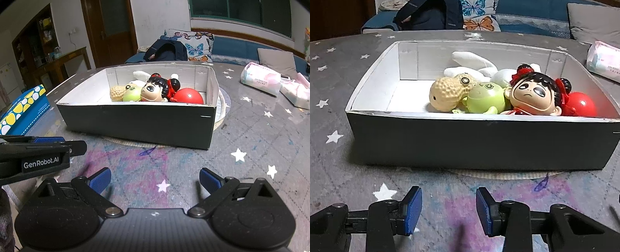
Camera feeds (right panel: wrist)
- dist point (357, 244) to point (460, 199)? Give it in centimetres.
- 10 centimetres.
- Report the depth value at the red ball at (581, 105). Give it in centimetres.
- 24 centimetres.
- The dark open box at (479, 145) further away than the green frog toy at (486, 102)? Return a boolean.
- False
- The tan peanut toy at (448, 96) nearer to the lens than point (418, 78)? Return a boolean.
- True
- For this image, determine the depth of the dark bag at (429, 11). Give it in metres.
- 1.24 metres.
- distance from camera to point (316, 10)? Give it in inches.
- 72 inches.
